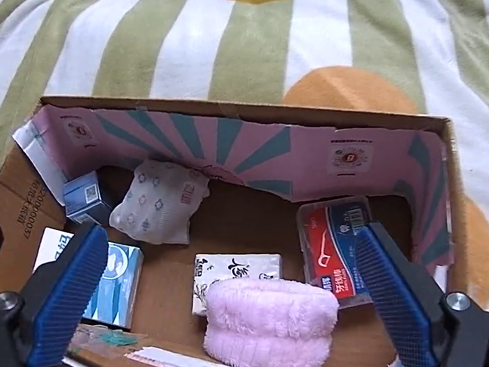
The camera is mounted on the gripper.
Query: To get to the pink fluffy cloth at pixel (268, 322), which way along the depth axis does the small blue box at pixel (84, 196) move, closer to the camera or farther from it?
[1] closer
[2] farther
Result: 1
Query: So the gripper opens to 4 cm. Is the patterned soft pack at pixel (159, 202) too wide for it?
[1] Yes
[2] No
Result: 1
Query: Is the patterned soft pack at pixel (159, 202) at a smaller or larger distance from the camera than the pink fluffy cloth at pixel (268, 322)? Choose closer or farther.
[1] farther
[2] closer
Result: 1
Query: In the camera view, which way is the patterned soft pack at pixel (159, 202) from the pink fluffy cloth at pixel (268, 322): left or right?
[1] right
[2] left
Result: 2
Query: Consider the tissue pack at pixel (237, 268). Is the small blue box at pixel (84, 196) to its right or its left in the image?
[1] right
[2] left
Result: 2
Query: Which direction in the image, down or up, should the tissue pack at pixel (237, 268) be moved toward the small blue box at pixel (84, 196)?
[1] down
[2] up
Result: 2
